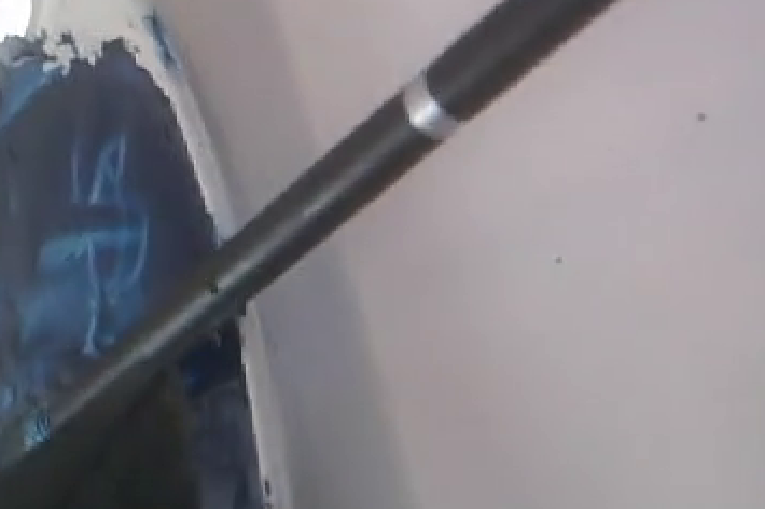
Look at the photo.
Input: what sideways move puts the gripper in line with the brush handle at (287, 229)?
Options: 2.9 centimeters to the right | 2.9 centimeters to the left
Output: 2.9 centimeters to the left
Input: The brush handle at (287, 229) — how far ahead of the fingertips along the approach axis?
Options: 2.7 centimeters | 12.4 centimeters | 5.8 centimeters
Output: 5.8 centimeters
